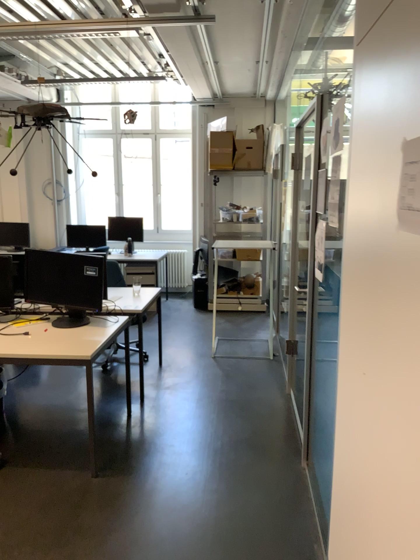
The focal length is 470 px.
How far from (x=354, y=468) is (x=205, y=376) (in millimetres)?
2618

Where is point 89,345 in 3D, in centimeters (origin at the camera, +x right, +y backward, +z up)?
(-67, -263, -40)

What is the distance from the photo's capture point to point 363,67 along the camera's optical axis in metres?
1.49

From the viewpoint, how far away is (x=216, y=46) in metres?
4.03

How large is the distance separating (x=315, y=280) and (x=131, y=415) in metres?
1.71

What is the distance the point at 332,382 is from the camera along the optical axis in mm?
2174

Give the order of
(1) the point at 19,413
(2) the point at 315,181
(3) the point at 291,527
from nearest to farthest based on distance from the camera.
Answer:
1. (3) the point at 291,527
2. (2) the point at 315,181
3. (1) the point at 19,413

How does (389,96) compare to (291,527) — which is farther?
(291,527)

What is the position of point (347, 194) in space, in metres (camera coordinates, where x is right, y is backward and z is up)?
(0.50, -1.70, 0.29)

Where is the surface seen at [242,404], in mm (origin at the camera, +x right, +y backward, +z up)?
(256, -3549, -992)

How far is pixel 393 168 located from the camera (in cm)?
115

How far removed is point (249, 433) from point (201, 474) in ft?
1.85

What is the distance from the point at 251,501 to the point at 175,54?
3657 mm

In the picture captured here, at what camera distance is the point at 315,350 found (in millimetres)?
2527

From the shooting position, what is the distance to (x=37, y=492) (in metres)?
2.50

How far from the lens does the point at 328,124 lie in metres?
2.32

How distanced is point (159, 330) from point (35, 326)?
1.48 meters

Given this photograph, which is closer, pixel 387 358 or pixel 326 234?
pixel 387 358

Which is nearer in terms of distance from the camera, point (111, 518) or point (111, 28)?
point (111, 518)

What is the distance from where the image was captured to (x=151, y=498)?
8.07ft

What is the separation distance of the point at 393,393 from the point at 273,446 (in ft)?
6.54

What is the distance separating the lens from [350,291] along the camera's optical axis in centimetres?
162

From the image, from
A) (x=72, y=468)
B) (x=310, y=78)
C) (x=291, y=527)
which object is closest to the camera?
(x=291, y=527)
